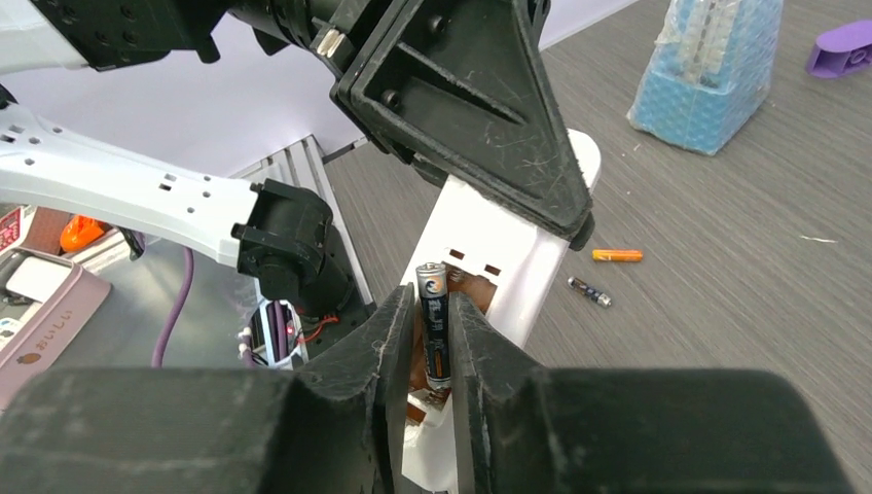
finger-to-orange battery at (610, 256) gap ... 31.2 cm
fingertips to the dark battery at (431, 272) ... 1.2 cm
